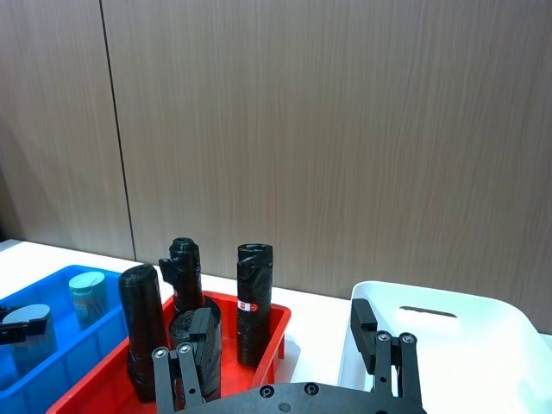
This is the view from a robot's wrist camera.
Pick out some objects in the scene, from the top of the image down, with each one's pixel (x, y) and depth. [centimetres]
black plastic bag roll: [254, 261]; 41.9 cm
black plastic bag roll: [182, 270]; 44.5 cm
black plastic bag roll: [139, 291]; 35.9 cm
blue plastic bin: [78, 351]; 40.2 cm
white plastic bin: [477, 354]; 42.7 cm
red plastic bin: [107, 389]; 36.9 cm

